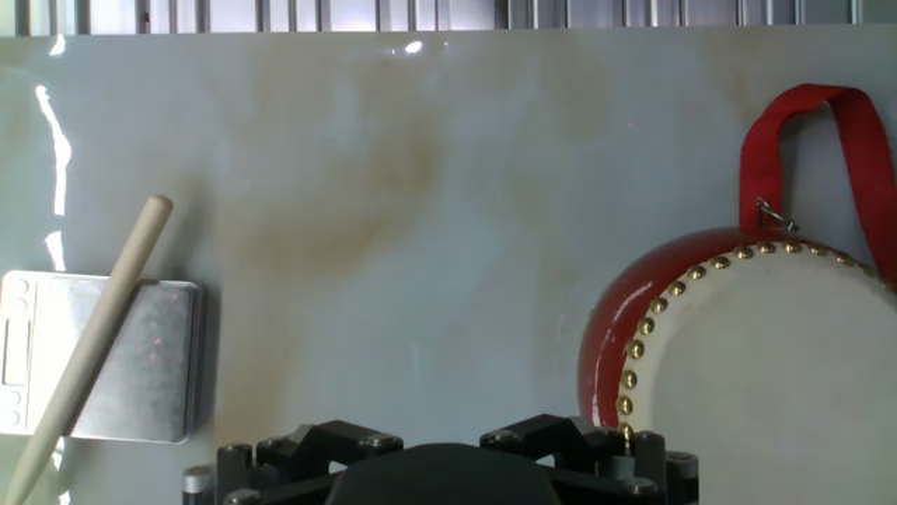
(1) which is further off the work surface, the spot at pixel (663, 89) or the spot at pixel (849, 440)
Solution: The spot at pixel (849, 440).
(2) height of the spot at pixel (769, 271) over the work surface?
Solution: 11.2 cm.
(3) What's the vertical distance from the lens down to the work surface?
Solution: 42.2 cm.
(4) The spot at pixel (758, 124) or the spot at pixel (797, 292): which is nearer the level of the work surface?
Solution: The spot at pixel (758, 124).
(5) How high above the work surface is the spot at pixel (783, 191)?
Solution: 1.9 cm.
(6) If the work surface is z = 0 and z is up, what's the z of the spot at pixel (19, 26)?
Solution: 0.0 cm.
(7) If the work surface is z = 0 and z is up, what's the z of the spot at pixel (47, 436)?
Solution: 3.4 cm.
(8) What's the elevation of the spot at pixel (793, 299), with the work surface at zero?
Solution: 11.3 cm.
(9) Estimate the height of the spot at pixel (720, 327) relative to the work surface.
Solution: 11.3 cm.
